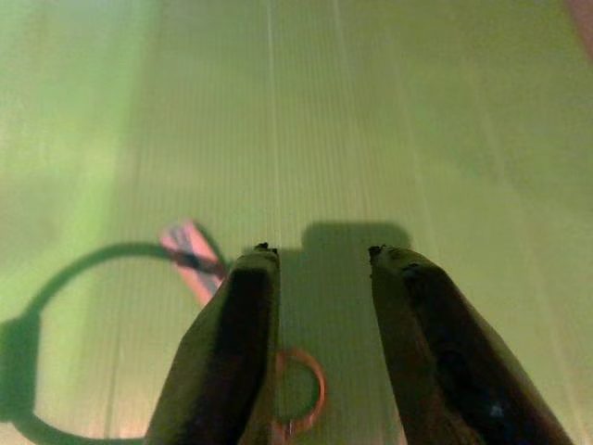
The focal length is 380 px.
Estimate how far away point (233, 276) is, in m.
0.08
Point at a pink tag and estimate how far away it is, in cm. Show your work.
Position in the image: (190, 243)
Endpoints: (178, 272), (214, 247)
Size in the image = √((214 − 178)² + (272 − 247)²) = 44 px
Physical size ≈ 1.7 cm
Distance from the camera = focal length × physical size / size in the image = 380 × 1.7 / 44 = 14.7 cm
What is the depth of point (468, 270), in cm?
15.9
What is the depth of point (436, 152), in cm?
18.6
